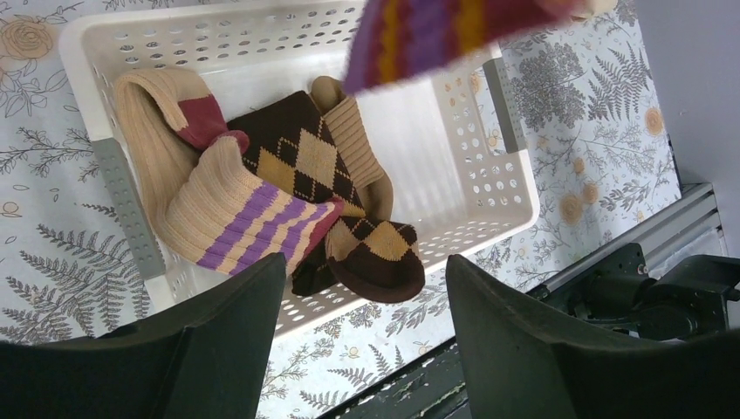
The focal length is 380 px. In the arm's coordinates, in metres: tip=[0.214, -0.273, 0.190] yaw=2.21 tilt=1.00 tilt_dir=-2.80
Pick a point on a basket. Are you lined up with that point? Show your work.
Basket: at (260, 45)
Spot straight below the gripper: (296, 250)
Gap right in the image: about -0.024 m
Gap up in the image: about 0.154 m
Image right, in the arm's axes = (cos(yaw), sin(yaw)) = (cos(2.21), sin(2.21)) = (-0.597, 0.803)
Image up, in the arm's axes = (-sin(yaw), cos(yaw)) = (-0.803, -0.597)
Move = gap right * image right + gap up * image up = -0.024 * (-0.597, 0.803) + 0.154 * (-0.803, -0.597) = (-0.109, -0.111) m
Target = tip + move = (0.214, -0.273) + (-0.109, -0.111) = (0.105, -0.384) m
Length of the move = sqrt((-0.109)^2 + (-0.111)^2) = 0.156 m
Lined up (within 0.02 m)? 0.156 >= 0.02, so no
